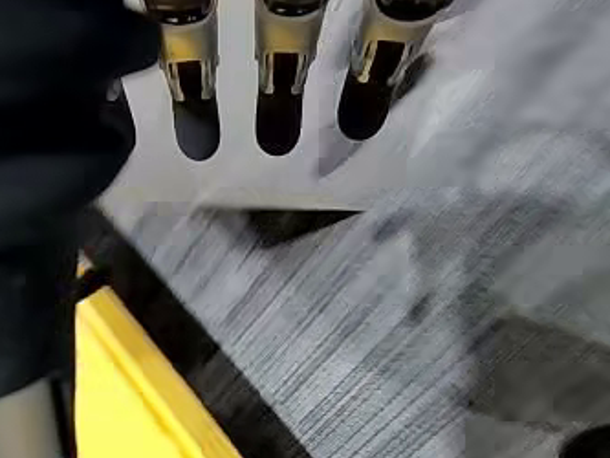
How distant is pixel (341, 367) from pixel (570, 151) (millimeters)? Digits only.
319

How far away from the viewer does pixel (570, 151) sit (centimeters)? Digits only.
54.6

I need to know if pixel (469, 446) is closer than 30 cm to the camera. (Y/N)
N.

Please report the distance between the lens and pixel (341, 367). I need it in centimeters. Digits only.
63.6

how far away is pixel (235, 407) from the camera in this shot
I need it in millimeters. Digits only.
698

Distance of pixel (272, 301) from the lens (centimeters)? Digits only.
66.7

